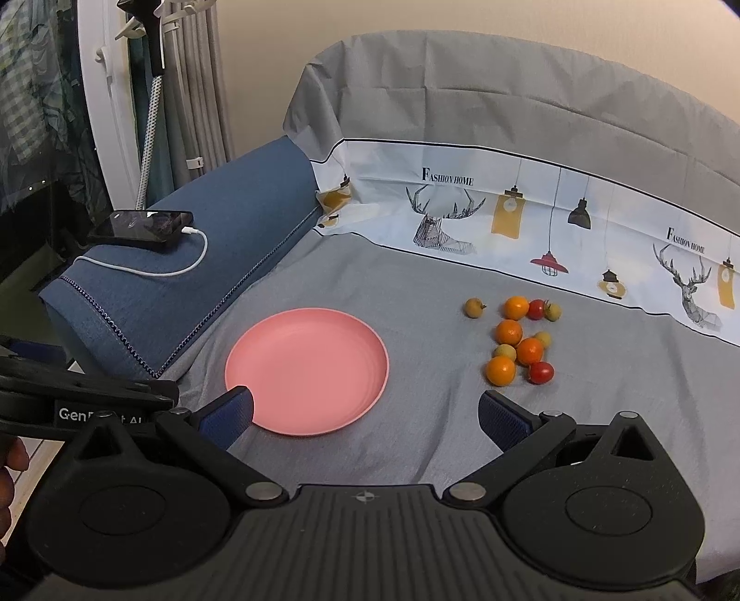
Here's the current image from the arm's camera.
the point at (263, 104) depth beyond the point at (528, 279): 354 millimetres
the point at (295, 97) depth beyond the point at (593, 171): 119 millimetres
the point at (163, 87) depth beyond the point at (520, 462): 550 millimetres
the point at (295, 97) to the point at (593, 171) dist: 693 millimetres
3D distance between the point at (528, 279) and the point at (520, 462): 575 millimetres
